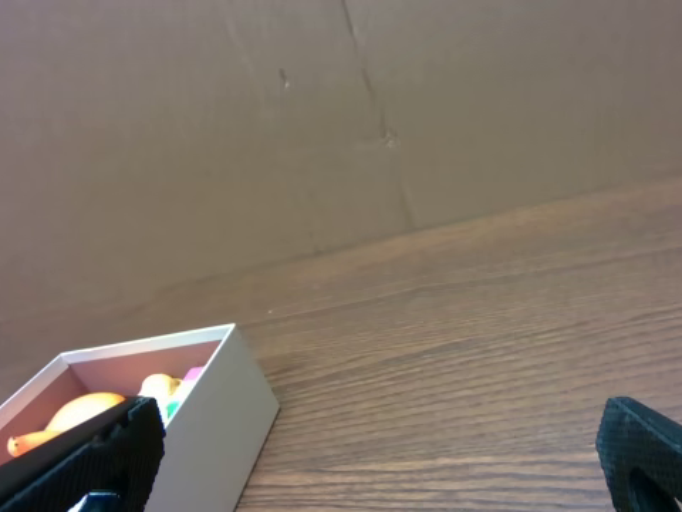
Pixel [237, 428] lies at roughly 13.6in from the camera.
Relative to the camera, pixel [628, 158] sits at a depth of 20.7in.
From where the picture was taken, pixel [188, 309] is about 26.3in away.
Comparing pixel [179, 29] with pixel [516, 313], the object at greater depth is pixel [179, 29].
